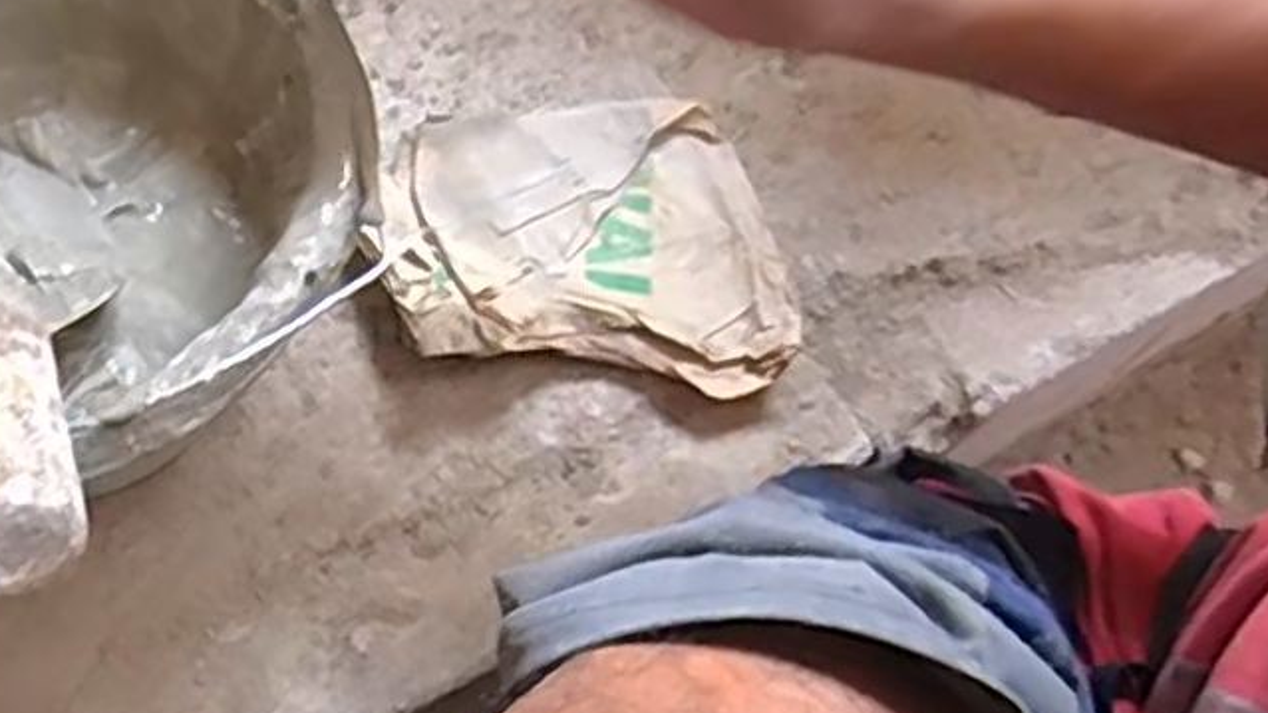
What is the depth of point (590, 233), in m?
0.547
